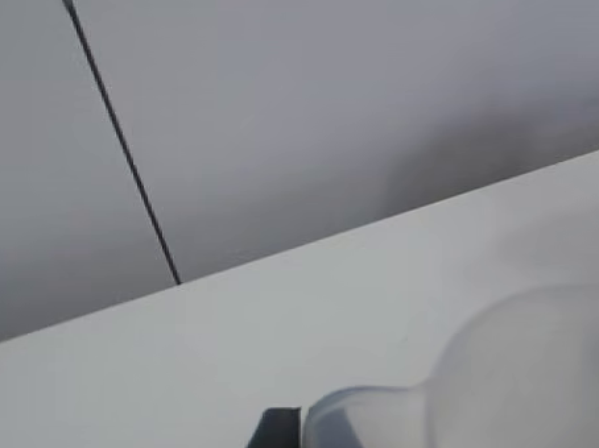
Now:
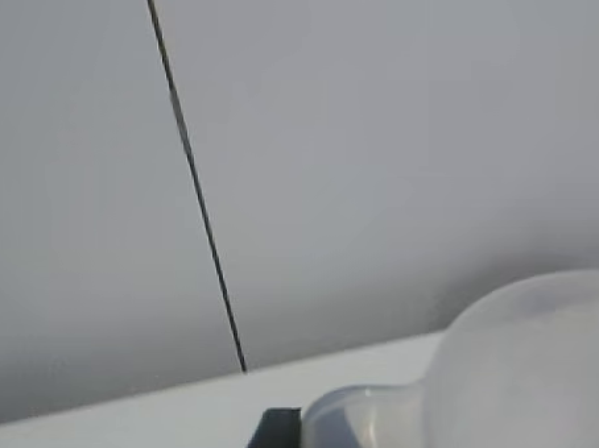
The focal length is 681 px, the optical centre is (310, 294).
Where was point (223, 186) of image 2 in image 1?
[124, 67]
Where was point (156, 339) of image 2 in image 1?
[72, 257]
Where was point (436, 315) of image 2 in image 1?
[385, 199]
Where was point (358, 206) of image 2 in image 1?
[287, 79]
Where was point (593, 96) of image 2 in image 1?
out of view
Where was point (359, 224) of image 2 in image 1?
[291, 101]
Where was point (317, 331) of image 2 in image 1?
[255, 230]
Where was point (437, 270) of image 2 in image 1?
[383, 148]
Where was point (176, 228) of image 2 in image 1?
[74, 124]
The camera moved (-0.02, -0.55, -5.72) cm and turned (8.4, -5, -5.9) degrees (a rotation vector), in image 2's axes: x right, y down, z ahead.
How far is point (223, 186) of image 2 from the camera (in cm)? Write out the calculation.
Same point in image 1: (124, 67)
Lens distortion: small
With the camera's turn undone = (124, 67) rotated by (-8.4, 5, 5.9) degrees = (210, 163)
Disparity in y = 163 - 186 = -23 px
Pixels from centre = 163 - 294 = -131 px
Depth = (focal length * move down - pixels from centre * move ahead) / disparity = (681 * (-0.55) - (-131) * (-5.72)) / (-23) = (-374.55 - 749.32) / (-23) = -1123.87 / (-23) = 48.9 cm
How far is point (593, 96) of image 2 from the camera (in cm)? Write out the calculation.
Same point in image 1: out of view, so can't triangulate
Depth ~ 49.3 cm
